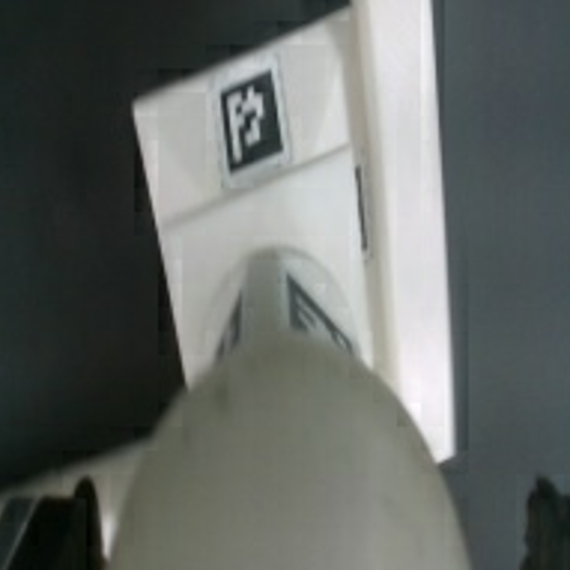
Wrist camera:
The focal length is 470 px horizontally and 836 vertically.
For my depth test, please say which of the surface at (473, 267) and the surface at (228, 568) is the farther object.
surface at (473, 267)
What distance is the surface at (496, 201) from the camera at, in metres? Leave out the unit.
0.205
Is the separation between the surface at (55, 111) and the camera under 0.09 m? (Y/N)
N.
Looking at this photo, would you say the surface at (129, 255) is nearer to the camera than the surface at (332, 165)? (Y/N)
N.
Give me the range from the camera to the surface at (553, 79). Report lengths in metres. Leave out the unit.
0.196
So how far is the surface at (332, 165) from the surface at (553, 79), in metres? Leave out the unit.
0.121
